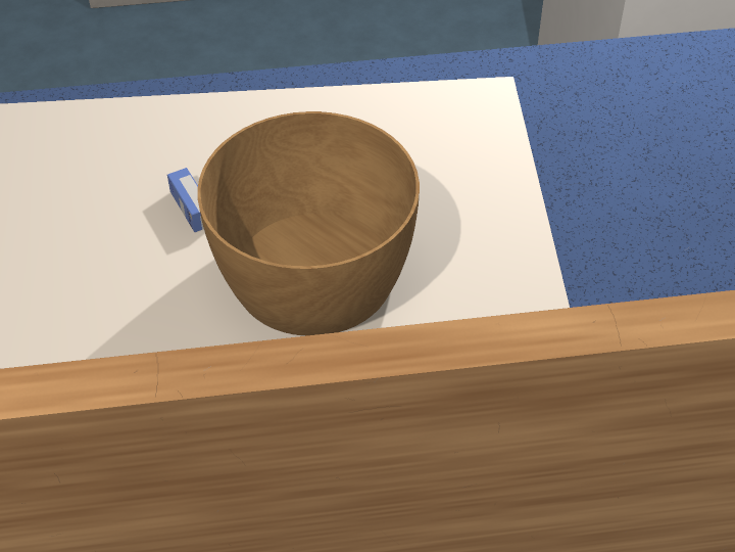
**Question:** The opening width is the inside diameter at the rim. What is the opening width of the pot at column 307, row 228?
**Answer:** 193 mm

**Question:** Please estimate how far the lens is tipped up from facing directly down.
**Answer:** 41°

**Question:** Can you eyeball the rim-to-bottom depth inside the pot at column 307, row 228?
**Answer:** 116 mm

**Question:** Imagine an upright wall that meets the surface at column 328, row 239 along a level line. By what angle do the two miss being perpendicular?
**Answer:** 0°

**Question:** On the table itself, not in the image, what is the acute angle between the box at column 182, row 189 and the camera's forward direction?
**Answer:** 28°

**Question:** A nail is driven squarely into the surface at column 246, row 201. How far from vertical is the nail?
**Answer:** 77°

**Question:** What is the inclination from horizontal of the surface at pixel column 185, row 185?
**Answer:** 0°

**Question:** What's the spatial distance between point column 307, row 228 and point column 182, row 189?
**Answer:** 133 mm

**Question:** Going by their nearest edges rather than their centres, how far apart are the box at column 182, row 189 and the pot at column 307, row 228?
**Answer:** 33 mm

